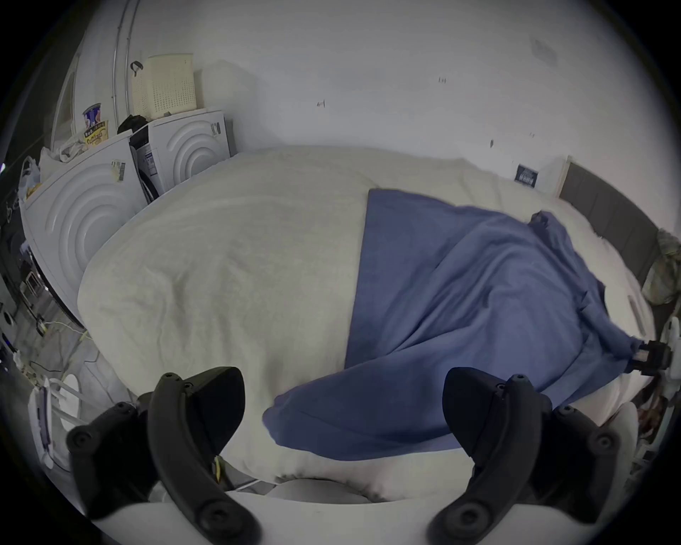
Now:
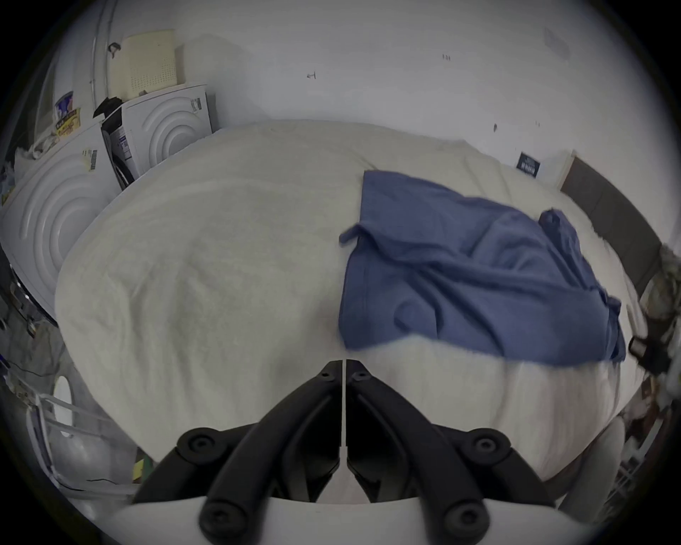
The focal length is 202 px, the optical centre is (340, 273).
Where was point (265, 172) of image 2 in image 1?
[286, 191]
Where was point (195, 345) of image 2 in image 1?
[234, 312]
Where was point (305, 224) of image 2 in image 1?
[322, 229]
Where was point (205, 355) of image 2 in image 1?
[243, 318]
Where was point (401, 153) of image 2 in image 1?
[402, 173]
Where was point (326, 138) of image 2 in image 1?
[337, 162]
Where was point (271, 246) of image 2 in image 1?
[296, 245]
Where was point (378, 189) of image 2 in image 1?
[380, 203]
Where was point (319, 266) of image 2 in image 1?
[334, 257]
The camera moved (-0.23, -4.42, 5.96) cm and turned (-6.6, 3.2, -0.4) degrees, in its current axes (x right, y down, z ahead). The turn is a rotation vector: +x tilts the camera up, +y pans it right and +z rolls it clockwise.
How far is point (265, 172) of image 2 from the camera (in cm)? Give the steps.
Same point in image 1: (286, 191)
Lens distortion: too large to triangulate
Estimated depth ~ 33.9 cm
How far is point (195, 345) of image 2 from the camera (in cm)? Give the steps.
Same point in image 1: (234, 312)
Lens distortion: too large to triangulate
Estimated depth ~ 14.1 cm
